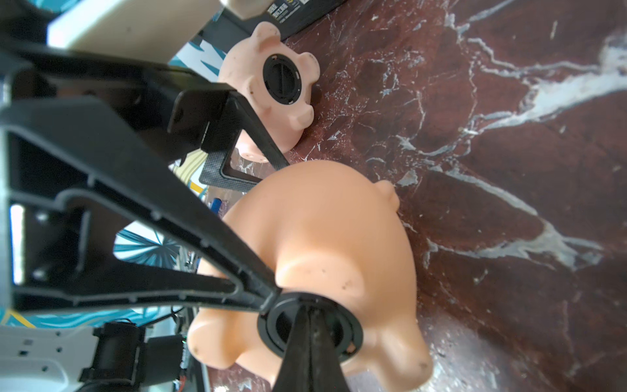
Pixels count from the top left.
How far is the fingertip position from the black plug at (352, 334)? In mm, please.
20 millimeters
